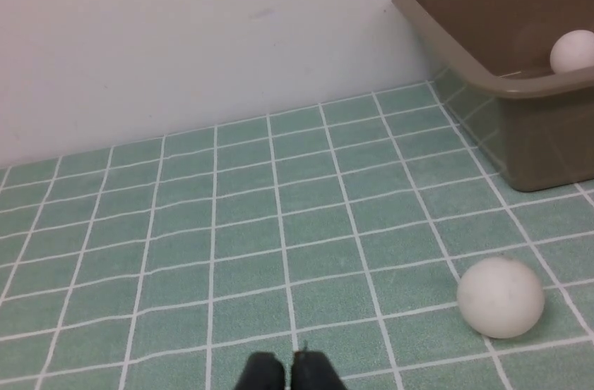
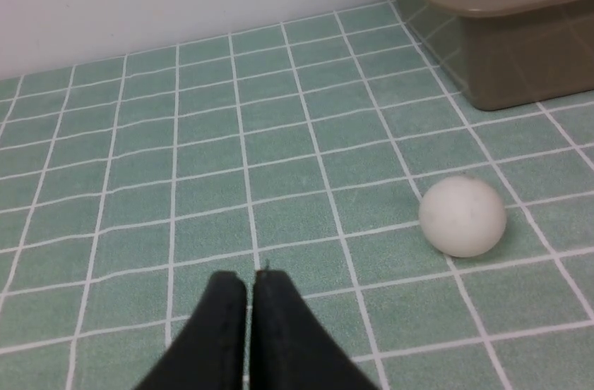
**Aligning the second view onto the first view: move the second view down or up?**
down

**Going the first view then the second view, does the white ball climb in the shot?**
yes

